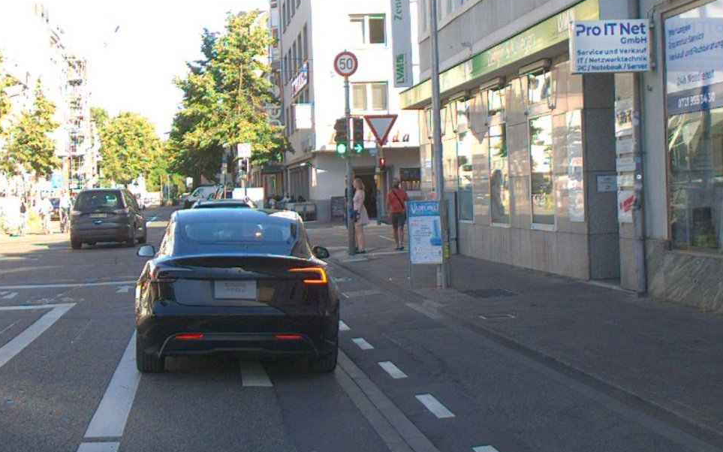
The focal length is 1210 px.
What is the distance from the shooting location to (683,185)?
1486 centimetres

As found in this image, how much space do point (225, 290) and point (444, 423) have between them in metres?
2.43

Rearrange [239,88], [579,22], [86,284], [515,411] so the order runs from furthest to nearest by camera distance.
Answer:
[239,88] → [86,284] → [579,22] → [515,411]

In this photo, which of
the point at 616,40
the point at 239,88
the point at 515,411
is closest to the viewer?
the point at 515,411

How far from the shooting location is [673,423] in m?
7.94

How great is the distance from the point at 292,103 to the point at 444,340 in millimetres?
57926

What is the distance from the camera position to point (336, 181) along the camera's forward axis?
57.9 metres

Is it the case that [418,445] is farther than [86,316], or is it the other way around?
[86,316]

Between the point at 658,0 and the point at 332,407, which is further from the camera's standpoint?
the point at 658,0

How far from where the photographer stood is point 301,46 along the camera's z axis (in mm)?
63159

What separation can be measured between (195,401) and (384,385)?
5.54 ft

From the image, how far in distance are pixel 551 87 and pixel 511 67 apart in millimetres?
1253

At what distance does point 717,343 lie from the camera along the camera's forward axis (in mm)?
11169

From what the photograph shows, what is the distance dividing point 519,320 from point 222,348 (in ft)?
15.2

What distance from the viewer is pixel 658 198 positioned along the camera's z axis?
600 inches

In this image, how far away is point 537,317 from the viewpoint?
13796 mm

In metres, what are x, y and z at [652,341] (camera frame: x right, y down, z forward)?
(2.72, 1.03, 11.54)

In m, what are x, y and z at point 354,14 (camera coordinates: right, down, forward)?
(-0.33, -9.61, 57.83)

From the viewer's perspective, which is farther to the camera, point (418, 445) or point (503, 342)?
point (503, 342)

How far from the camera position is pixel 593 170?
58.2 ft

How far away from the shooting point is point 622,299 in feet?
50.8

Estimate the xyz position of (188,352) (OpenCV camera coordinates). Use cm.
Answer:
(-142, 100, 998)

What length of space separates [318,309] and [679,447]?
3.78 metres
